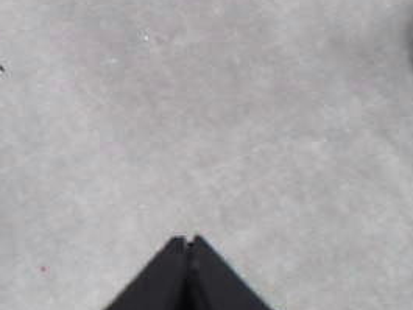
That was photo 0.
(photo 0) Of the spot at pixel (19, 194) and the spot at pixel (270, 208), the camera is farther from the spot at pixel (270, 208).
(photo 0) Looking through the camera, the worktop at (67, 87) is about 397 mm away.
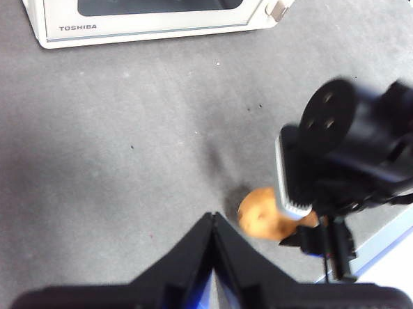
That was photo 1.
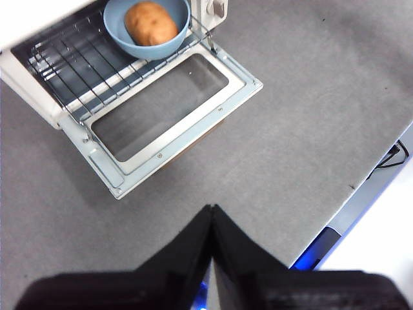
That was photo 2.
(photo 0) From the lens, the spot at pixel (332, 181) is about 454 mm away.
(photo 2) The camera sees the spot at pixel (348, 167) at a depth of 483 mm.
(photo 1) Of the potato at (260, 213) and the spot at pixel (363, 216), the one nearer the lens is the potato at (260, 213).
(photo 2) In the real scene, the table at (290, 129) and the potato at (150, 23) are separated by 279 mm, point to point.
